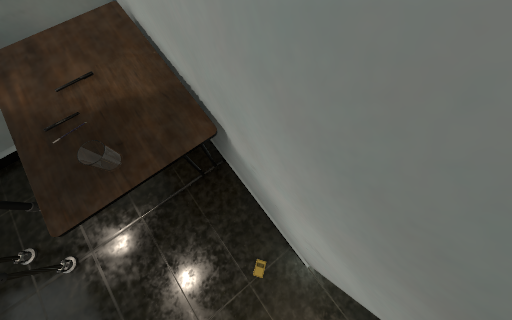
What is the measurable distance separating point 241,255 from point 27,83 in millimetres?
1331

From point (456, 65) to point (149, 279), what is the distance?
155.4 centimetres

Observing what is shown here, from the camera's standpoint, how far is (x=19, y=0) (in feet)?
2.910

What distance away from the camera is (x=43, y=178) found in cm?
62.1

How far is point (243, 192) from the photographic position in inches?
53.51

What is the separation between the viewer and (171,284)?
1170 millimetres

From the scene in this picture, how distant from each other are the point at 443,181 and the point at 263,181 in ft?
1.862

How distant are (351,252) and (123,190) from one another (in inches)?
26.42

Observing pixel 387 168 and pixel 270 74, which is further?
pixel 270 74

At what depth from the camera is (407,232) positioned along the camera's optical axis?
18.4cm

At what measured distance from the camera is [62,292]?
1.151 meters

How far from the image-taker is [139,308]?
1.128 metres

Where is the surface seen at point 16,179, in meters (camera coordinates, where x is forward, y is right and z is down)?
(1.376, -1.768, 0.144)

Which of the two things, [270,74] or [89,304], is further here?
[89,304]

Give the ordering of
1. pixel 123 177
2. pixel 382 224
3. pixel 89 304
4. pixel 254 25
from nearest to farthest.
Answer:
pixel 254 25 → pixel 382 224 → pixel 123 177 → pixel 89 304

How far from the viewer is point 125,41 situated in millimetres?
821

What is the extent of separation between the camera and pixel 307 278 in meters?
1.186

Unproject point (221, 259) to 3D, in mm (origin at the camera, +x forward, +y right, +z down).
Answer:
(1217, -225, 650)

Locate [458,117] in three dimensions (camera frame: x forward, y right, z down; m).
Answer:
(0.096, 0.104, -0.022)

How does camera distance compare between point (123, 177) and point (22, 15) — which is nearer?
point (123, 177)

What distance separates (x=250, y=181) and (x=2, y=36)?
1.448m

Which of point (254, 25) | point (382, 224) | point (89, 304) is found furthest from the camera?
point (89, 304)

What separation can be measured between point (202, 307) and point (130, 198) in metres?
0.871
